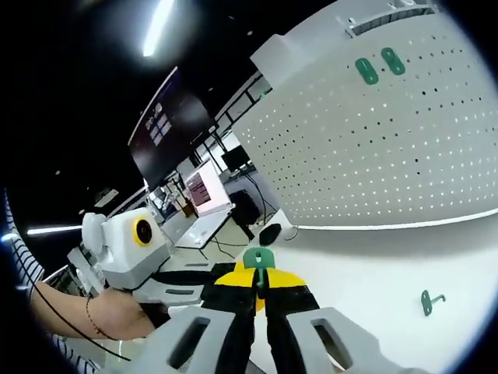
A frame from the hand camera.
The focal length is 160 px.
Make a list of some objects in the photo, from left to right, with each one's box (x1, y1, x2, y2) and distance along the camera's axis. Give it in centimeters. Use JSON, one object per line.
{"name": "large black television", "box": [128, 68, 218, 190], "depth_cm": 58.3}
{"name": "white laptop", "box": [175, 161, 233, 249], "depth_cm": 80.5}
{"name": "black monitor", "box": [222, 146, 251, 171], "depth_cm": 297.3}
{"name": "black backpack", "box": [229, 190, 261, 225], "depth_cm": 263.5}
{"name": "black computer mouse", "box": [259, 224, 282, 246], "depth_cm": 56.3}

